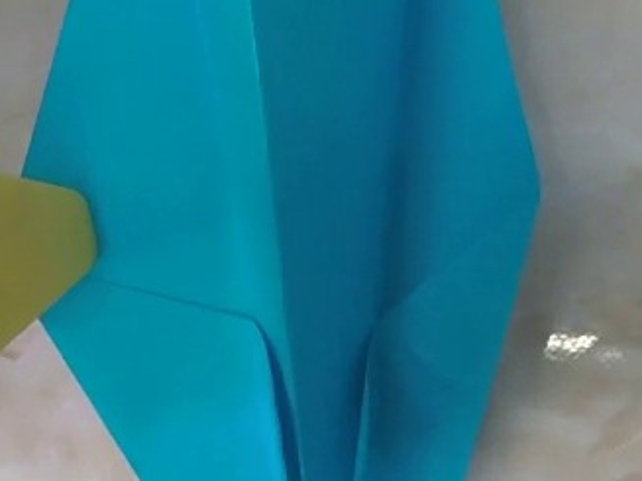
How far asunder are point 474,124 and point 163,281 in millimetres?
65

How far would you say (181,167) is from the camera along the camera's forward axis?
5.54 inches

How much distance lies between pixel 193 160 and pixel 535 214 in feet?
0.218

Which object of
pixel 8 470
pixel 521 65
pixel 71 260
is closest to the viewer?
pixel 71 260

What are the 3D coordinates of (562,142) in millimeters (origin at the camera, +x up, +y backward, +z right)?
(19, -151, 47)

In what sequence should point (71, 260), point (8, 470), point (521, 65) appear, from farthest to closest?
point (8, 470) → point (521, 65) → point (71, 260)

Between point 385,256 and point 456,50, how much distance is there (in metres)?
0.042

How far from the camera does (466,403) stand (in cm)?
14.2

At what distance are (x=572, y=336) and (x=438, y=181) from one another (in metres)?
0.039

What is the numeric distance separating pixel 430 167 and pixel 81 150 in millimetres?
65

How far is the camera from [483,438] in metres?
0.151

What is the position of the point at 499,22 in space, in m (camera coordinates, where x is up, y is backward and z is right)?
(0.041, -0.149, 0.034)

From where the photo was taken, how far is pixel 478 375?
14.2cm

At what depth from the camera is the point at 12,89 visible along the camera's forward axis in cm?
20.8

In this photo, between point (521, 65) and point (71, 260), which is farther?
point (521, 65)

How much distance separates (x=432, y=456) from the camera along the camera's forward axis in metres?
0.142

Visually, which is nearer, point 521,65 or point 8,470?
point 521,65

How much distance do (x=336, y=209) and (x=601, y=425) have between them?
6.4cm

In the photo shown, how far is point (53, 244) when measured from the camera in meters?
0.129

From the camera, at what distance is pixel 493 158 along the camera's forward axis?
145 mm

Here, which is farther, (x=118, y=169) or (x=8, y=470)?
(x=8, y=470)

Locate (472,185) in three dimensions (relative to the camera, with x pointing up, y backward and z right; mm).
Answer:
(10, -145, 28)

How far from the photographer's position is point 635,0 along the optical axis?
0.149 metres
